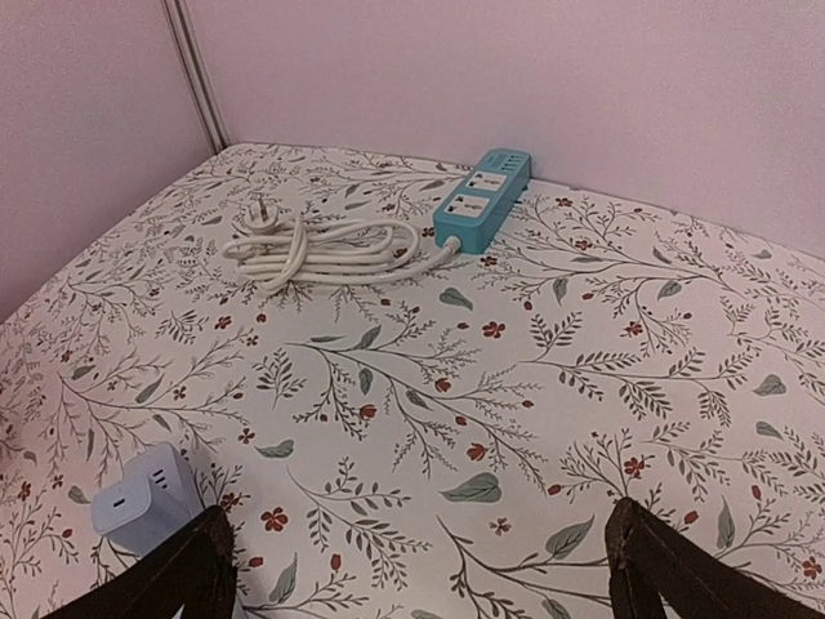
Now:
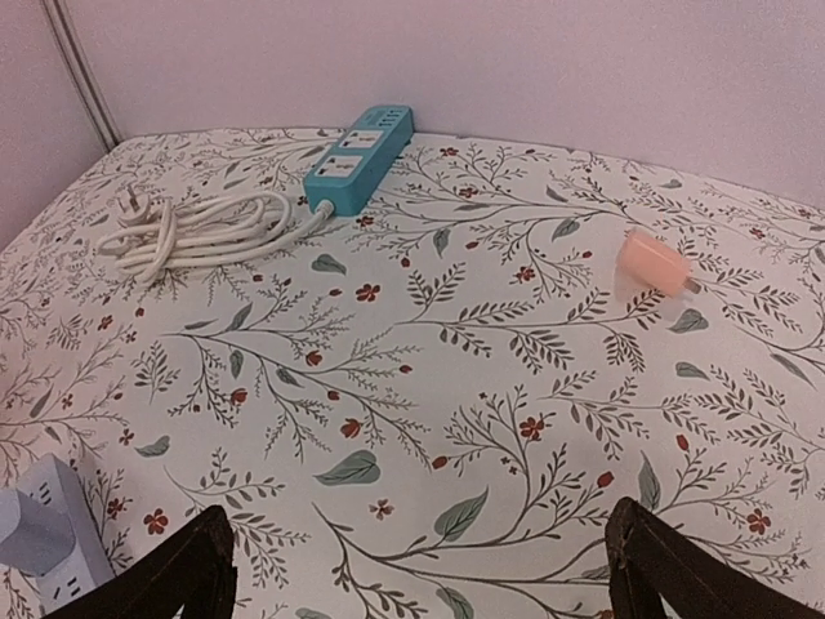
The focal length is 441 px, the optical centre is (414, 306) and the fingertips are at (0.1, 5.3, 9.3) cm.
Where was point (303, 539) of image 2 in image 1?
[425, 548]
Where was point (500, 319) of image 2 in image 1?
[612, 367]
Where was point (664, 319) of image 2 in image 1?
[749, 381]
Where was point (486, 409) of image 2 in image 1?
[597, 447]
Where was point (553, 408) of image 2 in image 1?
[653, 451]
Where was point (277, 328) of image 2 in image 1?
[407, 352]
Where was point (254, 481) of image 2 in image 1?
[381, 491]
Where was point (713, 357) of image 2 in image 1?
[787, 420]
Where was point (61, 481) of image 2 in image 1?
[179, 470]
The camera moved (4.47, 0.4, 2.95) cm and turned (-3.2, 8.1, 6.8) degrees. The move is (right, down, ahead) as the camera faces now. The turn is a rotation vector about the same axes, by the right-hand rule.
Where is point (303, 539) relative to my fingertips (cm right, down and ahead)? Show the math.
Match in image 1: (425, 548)
Lens distortion: too large to triangulate
Estimated depth: about 19.2 cm
Right of the camera: about -5.5 cm
Down from the camera: about 11.5 cm
From the fingertips = (right, down, depth) - fingertips = (-5.5, 11.5, 19.2) - (0.1, 5.3, 9.3) = (-5.6, 6.2, 9.9) cm
Would the fingertips close on that exact spot? no
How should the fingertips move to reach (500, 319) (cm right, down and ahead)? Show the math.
Match in image 1: (612, 367)
Lens distortion: too large to triangulate
Estimated depth: about 27.0 cm
Right of the camera = (x - centre x) * depth / focal length = (500 - 414) * 27.0 / 441 = 5.3 cm
Down from the camera = (y - centre y) * depth / focal length = (319 - 306) * 27.0 / 441 = 0.8 cm
From the fingertips = (right, down, depth) - fingertips = (5.3, 0.8, 27.0) - (0.1, 5.3, 9.3) = (5.2, -4.5, 17.7) cm
Would the fingertips close on that exact spot? no
